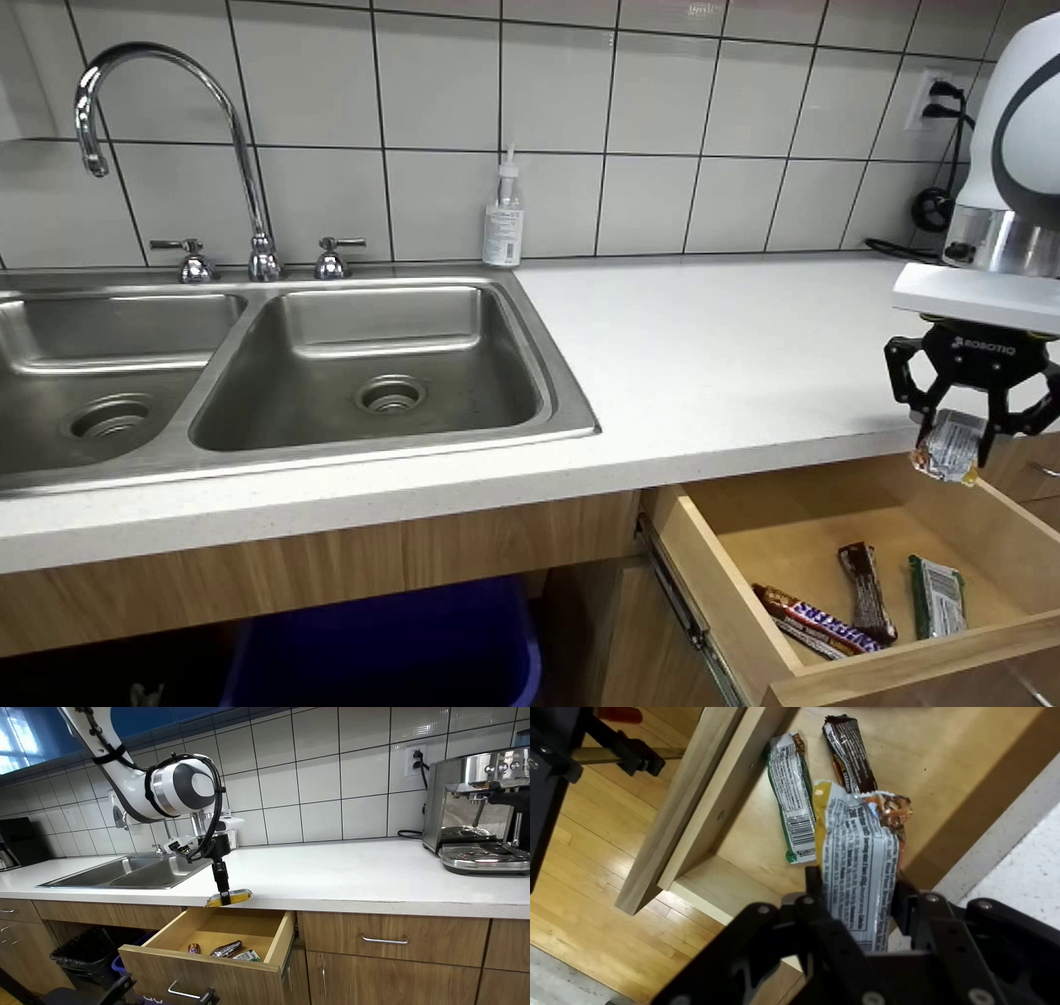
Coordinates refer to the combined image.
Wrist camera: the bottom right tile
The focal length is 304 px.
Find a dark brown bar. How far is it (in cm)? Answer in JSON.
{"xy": [850, 752], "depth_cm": 28.7}
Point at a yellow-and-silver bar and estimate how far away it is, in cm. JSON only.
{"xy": [861, 847], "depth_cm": 14.3}
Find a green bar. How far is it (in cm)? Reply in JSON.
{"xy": [793, 798], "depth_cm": 31.3}
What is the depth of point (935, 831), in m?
0.332
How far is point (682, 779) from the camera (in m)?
0.234
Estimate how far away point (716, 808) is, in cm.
26.9
